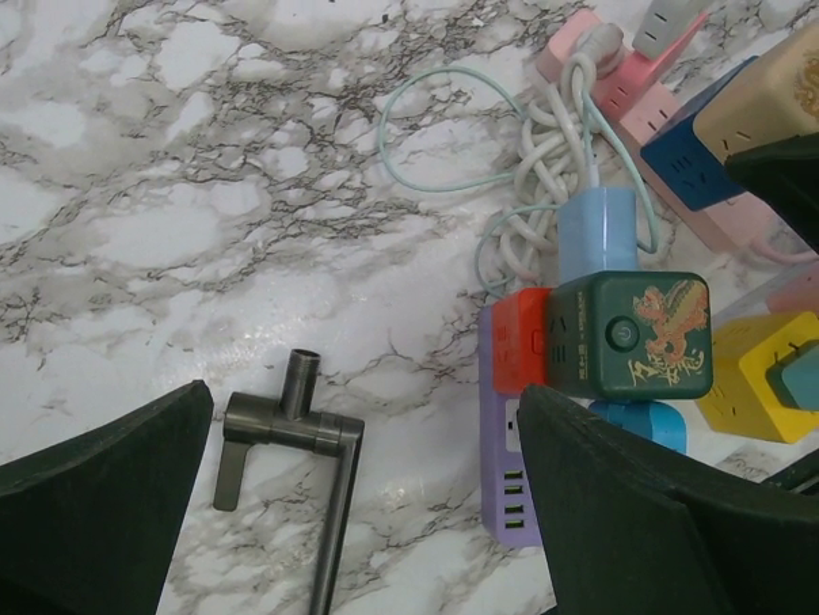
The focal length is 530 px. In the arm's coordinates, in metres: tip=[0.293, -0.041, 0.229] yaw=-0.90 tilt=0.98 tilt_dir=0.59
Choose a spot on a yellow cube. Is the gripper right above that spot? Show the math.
Yellow cube: pixel (742, 406)
Going straight down, the gripper lands at: (344, 391)
Error right in the image ≈ 0.237 m
Error up in the image ≈ -0.010 m
Image right, in the arm's axes = (cos(yaw), sin(yaw)) = (cos(-0.90), sin(-0.90)) = (0.622, -0.783)
Image up, in the arm's axes = (-sin(yaw), cos(yaw)) = (0.783, 0.622)
Move = error right · image right + error up · image up = 0.237 · (0.622, -0.783) + (-0.010) · (0.783, 0.622) = (0.140, -0.192) m
Goal = tip + move = (0.293, -0.041) + (0.140, -0.192) = (0.433, -0.233) m
Distance to move = √(0.140² + (-0.192)²) = 0.238 m
Lined up (within 0.02 m)? 0.238 ≥ 0.02, so no
